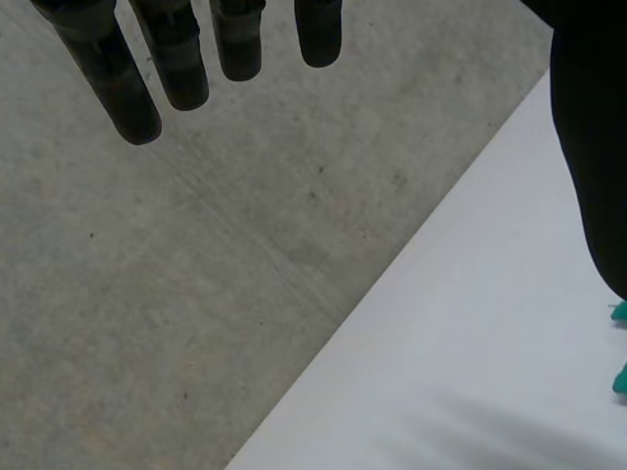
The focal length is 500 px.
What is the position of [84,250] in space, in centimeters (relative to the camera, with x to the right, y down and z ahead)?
(-27.5, 1.9, 61.1)

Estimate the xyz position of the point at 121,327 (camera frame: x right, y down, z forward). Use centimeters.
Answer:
(-23.3, 11.4, 61.5)

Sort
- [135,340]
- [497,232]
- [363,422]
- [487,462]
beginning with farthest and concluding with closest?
[135,340] > [497,232] > [363,422] > [487,462]

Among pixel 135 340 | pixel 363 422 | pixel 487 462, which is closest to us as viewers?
pixel 487 462

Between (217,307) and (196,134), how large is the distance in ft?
0.747

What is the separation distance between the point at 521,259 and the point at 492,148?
0.370 meters

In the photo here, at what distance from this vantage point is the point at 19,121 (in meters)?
0.603

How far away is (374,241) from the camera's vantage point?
726mm

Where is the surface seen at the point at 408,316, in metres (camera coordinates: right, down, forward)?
(0.103, 0.089, 0.538)

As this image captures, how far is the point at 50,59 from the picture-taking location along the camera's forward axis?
2.034ft

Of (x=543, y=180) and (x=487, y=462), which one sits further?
(x=543, y=180)

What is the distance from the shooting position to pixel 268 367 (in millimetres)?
663

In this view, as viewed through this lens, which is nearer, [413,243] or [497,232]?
[497,232]

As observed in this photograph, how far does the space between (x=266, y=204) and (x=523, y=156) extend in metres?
0.340

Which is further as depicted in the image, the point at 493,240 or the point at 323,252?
the point at 323,252

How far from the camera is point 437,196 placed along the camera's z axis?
0.763 m

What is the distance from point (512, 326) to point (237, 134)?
447 mm

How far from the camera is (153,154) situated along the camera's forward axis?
25.42 inches

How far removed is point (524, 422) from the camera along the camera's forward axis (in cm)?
29.4

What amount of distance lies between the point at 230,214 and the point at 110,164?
15.8 cm

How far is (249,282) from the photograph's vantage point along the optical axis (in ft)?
2.186

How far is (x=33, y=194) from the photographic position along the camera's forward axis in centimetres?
60.0

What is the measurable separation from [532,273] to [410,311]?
16.1cm
